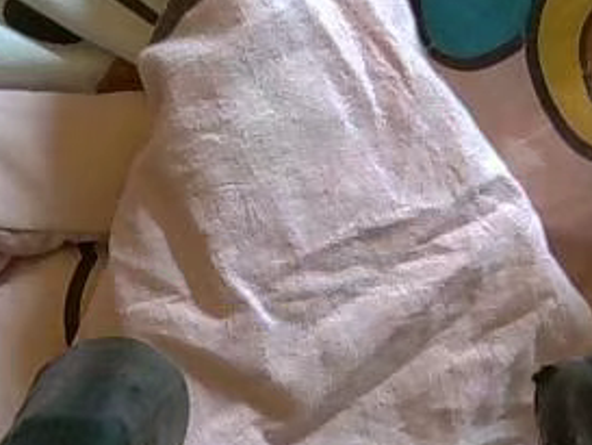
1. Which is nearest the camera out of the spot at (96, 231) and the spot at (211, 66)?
the spot at (211, 66)
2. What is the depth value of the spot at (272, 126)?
21.4 centimeters
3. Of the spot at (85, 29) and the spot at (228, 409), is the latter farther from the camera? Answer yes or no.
no
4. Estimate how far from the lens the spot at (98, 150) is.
25.9 centimeters
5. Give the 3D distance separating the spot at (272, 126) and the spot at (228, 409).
6.9 centimeters
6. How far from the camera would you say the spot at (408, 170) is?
23.0 centimeters
